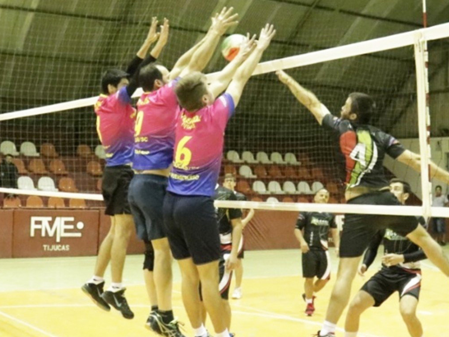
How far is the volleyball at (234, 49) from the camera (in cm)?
579.3
